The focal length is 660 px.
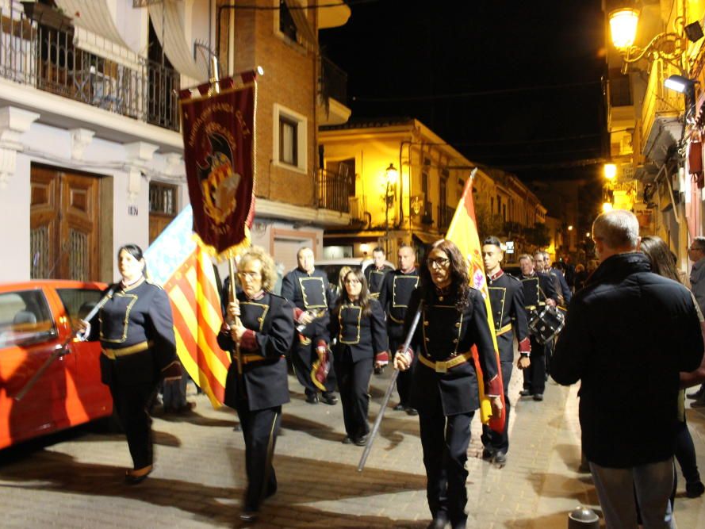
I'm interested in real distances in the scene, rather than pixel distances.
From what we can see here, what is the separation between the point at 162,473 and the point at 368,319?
8.86 feet

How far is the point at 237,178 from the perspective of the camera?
4871mm

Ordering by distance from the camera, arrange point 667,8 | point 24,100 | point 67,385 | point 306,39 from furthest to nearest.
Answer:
point 306,39 > point 667,8 > point 24,100 > point 67,385

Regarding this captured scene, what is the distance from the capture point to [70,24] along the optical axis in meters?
11.5

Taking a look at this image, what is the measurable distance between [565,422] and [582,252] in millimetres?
74966

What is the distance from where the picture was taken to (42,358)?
21.0 ft

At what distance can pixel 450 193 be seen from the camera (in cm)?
3687

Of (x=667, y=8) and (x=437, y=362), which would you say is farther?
(x=667, y=8)

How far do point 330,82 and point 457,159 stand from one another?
16.9 metres

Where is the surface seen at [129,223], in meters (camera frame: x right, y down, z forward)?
(-4.26, -0.79, 12.73)

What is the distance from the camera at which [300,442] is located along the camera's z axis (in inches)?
281

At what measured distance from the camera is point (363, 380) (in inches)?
285

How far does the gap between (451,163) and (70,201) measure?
27.5 meters

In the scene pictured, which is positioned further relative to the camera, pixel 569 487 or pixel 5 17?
pixel 5 17

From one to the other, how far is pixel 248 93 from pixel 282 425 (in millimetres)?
4507

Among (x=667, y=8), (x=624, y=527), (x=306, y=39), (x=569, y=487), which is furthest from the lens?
(x=306, y=39)

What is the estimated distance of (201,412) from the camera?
863 centimetres

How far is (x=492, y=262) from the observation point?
22.6ft

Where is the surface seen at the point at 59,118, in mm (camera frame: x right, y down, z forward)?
(-4717, -2355, 10767)

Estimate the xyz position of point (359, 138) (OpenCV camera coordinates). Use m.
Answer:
(0.33, -5.64, 29.52)

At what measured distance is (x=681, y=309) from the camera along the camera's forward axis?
3076 millimetres

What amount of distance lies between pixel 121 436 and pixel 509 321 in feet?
14.7

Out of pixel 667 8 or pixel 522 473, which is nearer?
pixel 522 473
